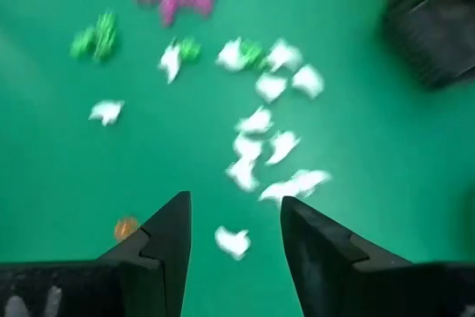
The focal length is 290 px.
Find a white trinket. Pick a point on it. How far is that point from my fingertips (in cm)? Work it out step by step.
Where the fingertips would meet: pixel (237, 207), depth ≈ 10.9 cm
White trinket: pixel (232, 241), depth ≈ 28.3 cm
Forward = object depth − fingertip depth = 28.3 − 10.9 = 17.4 cm
Right of the fingertips ≈ 1.2 cm
Down from the fingertips ≈ 6.3 cm
Total distance = √(forward² + right² + down²) = √(17.4² + 1.2² + 6.3²) = 18.5 cm
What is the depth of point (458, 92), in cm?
27.6
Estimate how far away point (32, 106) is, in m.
0.344
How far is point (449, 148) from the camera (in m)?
0.268
